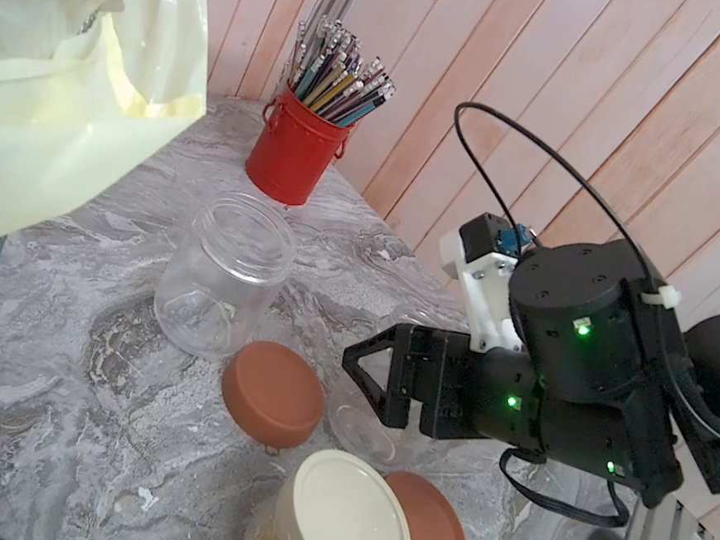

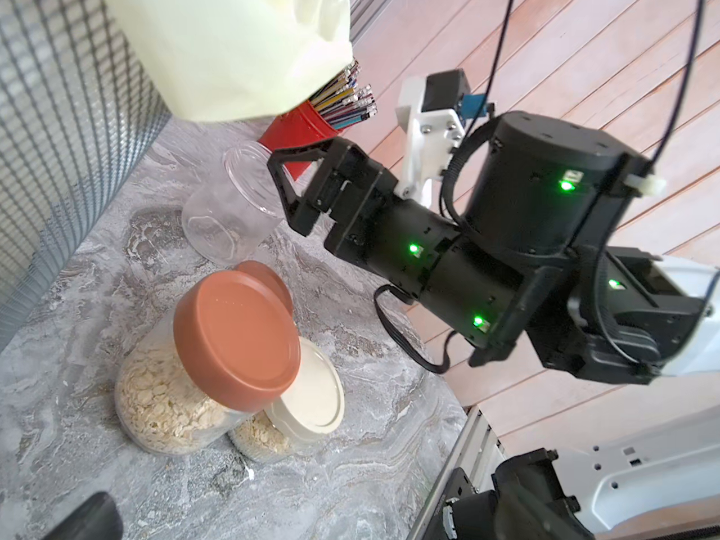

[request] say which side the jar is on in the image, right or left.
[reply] left
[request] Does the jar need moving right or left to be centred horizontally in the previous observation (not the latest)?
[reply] right
